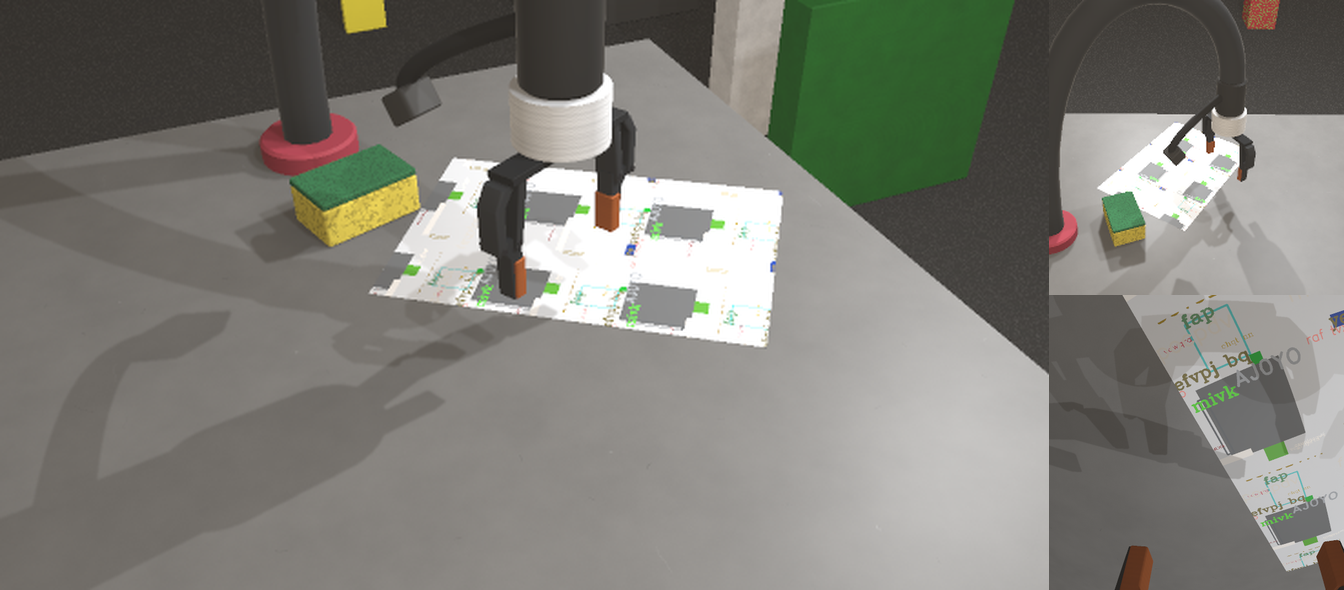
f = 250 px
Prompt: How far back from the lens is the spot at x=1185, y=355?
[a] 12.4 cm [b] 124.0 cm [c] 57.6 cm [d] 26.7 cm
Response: a

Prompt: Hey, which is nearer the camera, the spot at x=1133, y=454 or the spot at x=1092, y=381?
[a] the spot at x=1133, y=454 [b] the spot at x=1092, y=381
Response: b

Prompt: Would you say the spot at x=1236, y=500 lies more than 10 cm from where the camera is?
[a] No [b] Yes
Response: b

